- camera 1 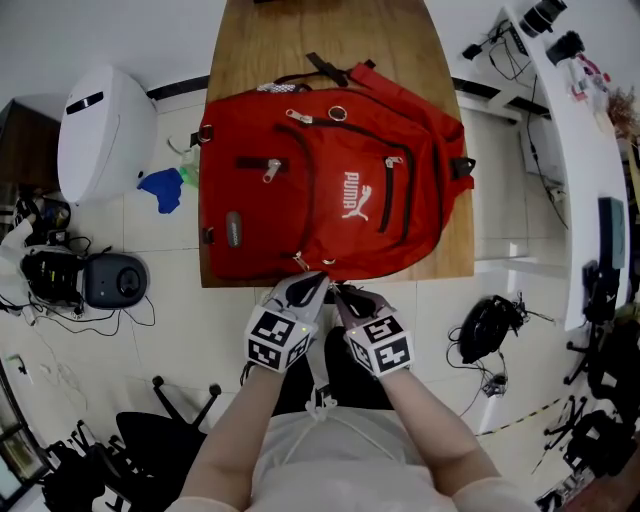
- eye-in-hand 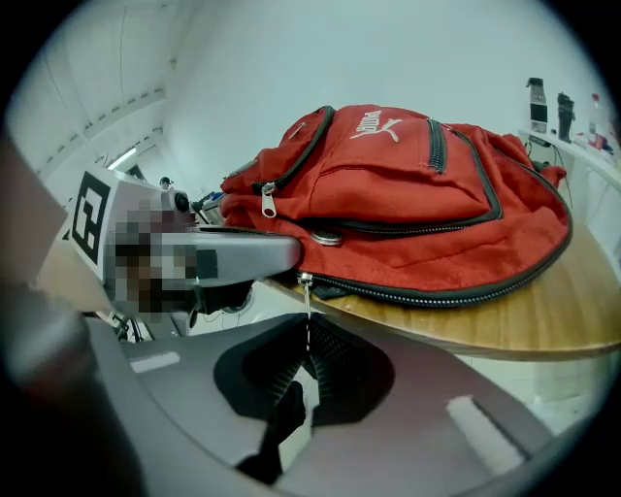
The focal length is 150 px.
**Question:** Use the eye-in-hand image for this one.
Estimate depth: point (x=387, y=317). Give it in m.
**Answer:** 0.082 m

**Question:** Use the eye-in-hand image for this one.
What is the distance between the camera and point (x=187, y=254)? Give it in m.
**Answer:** 0.075 m

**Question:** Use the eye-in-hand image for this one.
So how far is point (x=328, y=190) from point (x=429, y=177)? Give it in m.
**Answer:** 0.080 m

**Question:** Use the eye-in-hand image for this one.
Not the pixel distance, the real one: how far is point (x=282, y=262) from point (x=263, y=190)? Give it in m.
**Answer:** 0.090 m

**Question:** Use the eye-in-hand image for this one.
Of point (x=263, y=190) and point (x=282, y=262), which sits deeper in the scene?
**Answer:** Point (x=263, y=190)

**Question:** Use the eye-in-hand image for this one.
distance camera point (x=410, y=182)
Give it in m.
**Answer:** 0.092 m

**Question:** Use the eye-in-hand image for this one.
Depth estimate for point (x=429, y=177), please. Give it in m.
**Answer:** 0.086 m

